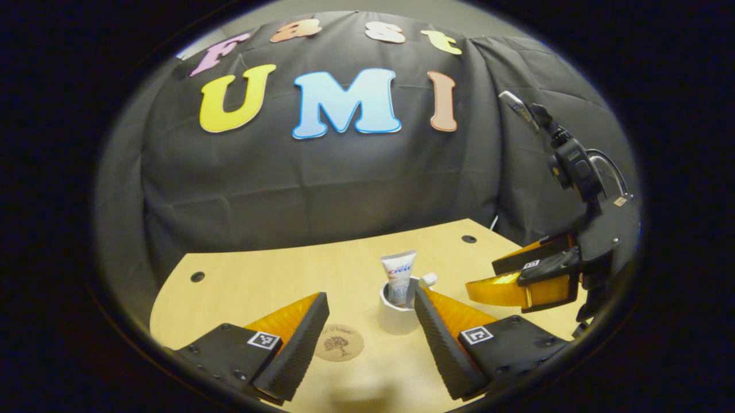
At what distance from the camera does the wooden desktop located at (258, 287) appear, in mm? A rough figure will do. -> Roughly 385 mm.
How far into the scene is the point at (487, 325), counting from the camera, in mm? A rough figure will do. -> Roughly 60 mm.
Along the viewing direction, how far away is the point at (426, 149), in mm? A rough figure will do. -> Roughly 672 mm.
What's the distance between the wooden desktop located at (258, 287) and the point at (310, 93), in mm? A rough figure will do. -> Roughly 701 mm.
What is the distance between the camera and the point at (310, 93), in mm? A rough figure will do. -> Roughly 494 mm.
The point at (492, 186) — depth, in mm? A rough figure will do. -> Roughly 830 mm.
